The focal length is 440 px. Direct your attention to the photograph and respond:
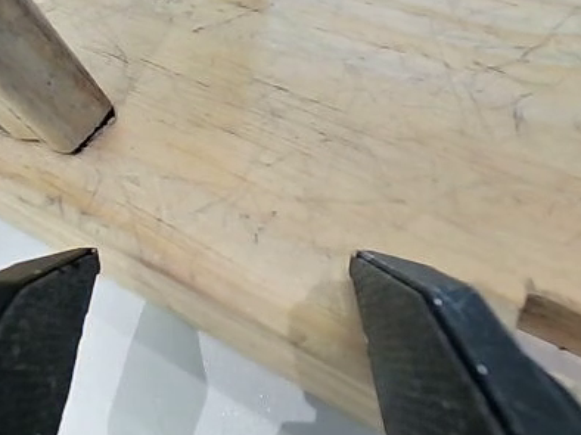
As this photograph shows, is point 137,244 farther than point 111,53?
No

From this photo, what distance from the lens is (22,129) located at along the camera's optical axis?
0.10 metres

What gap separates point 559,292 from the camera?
9.5cm

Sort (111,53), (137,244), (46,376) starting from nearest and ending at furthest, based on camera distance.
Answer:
(46,376), (137,244), (111,53)

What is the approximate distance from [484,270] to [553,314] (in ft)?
0.05

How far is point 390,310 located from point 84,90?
0.266ft

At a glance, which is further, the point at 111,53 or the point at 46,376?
the point at 111,53

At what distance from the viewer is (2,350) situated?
5.6cm

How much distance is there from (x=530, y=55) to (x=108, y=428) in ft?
0.46

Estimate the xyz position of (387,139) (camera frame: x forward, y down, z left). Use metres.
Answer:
(0.112, -0.019, -0.023)

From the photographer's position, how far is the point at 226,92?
11.7 centimetres

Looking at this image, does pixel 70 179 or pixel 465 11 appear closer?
pixel 70 179

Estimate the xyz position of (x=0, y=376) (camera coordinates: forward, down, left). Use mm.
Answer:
(55, 22, 39)

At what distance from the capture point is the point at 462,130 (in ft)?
0.38

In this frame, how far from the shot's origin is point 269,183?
103 mm

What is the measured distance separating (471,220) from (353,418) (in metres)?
0.05

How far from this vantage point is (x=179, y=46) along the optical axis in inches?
4.93

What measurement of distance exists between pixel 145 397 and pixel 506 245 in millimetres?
87

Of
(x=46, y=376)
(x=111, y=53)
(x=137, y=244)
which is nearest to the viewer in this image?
(x=46, y=376)

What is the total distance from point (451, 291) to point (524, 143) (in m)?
0.06

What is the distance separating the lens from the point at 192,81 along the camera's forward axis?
0.390 ft

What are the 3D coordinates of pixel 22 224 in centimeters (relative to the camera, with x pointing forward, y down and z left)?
(11.3, 0.2, 7.3)

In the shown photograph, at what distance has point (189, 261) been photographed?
0.305ft
